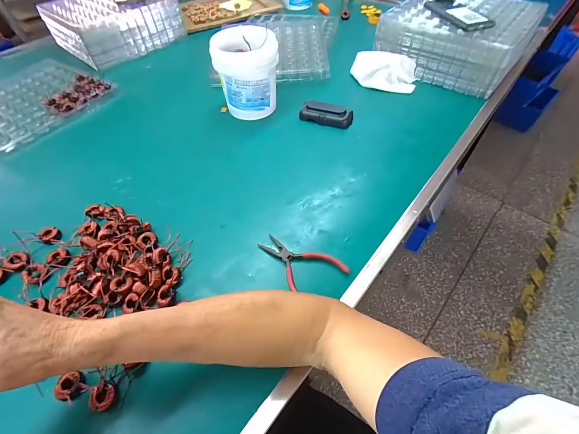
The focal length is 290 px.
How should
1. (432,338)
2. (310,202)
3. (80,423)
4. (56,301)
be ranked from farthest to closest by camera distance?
(432,338), (310,202), (56,301), (80,423)

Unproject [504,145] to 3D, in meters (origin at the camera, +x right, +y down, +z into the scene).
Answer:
(1.103, -0.369, 1.484)

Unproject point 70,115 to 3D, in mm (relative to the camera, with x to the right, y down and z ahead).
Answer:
(-478, -222, 632)

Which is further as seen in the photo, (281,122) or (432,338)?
(432,338)

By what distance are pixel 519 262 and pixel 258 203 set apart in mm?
1199

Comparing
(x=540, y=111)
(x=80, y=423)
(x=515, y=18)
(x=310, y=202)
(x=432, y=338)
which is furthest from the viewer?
(x=540, y=111)

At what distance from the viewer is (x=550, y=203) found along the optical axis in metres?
1.326

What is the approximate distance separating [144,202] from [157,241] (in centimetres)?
9.5

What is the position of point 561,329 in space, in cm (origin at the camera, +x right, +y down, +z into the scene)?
(94.3, 39.1, 100.2)

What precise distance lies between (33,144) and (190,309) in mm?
584

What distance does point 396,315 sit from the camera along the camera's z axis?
106.0 centimetres

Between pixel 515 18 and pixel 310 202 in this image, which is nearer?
pixel 310 202

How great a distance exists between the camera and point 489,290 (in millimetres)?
1102

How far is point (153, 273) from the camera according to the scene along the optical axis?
372 mm

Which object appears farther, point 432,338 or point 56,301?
point 432,338

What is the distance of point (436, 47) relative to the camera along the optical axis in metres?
0.622

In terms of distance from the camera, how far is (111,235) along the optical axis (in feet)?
1.356

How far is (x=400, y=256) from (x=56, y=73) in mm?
1271

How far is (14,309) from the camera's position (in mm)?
228

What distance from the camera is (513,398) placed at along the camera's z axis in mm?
161

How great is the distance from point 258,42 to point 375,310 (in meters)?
0.931

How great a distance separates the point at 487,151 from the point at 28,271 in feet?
5.849

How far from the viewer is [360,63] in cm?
67.8
